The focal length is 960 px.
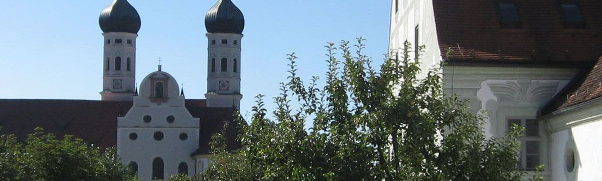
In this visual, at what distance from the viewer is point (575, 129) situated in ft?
54.2

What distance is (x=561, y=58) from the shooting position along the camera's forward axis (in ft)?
58.6

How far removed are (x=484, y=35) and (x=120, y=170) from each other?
67.8 ft

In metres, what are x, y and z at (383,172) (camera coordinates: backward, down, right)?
(-10.48, 0.90, 0.91)

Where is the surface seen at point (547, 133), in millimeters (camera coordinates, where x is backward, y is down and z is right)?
(-17818, 796, 4578)

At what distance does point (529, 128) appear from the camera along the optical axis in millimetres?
18002

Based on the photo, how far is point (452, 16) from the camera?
18622 millimetres

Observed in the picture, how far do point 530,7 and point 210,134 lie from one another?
5384 centimetres

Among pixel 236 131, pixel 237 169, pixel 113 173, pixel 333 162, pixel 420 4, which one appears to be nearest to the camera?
pixel 333 162

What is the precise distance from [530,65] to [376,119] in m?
8.15

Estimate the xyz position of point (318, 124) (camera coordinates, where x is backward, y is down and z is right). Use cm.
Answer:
(-1089, 39, 20)

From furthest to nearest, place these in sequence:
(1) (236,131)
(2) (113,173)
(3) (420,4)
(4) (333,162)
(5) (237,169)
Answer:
1. (1) (236,131)
2. (2) (113,173)
3. (3) (420,4)
4. (5) (237,169)
5. (4) (333,162)

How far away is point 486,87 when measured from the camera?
17.9 meters

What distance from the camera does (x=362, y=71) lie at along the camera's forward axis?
35.6 ft

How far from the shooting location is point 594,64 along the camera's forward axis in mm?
17616

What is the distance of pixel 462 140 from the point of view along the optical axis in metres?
10.6

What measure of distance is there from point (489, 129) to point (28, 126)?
5866 cm

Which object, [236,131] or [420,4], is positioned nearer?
[420,4]

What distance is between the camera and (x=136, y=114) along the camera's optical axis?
7124 cm

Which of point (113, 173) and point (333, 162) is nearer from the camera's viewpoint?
point (333, 162)

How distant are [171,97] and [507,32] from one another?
54.9m

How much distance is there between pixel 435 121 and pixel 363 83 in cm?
91
